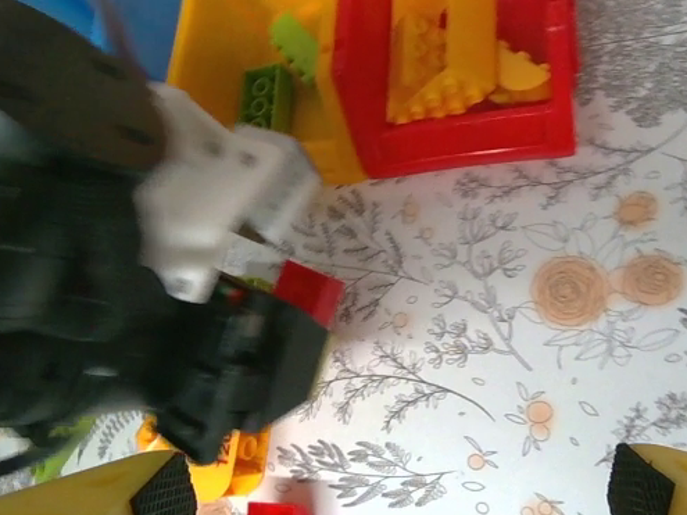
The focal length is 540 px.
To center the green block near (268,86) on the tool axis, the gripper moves 3.4 inches to the left and 1.0 inches up.
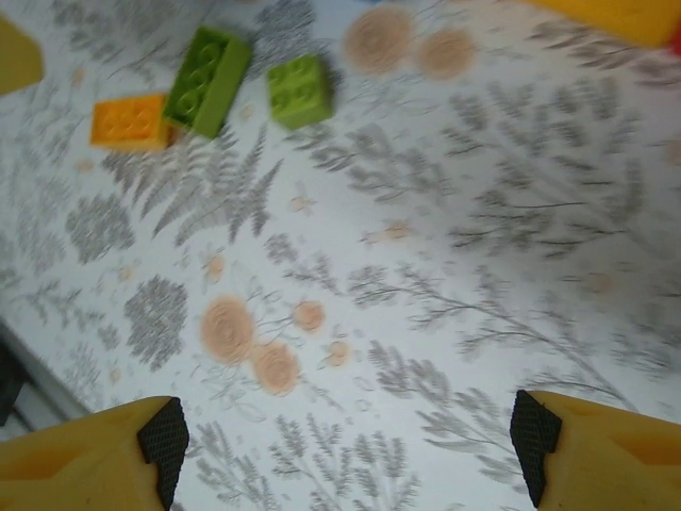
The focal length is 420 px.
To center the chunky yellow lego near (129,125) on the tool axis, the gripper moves 5.7 inches to the left and 1.3 inches up.
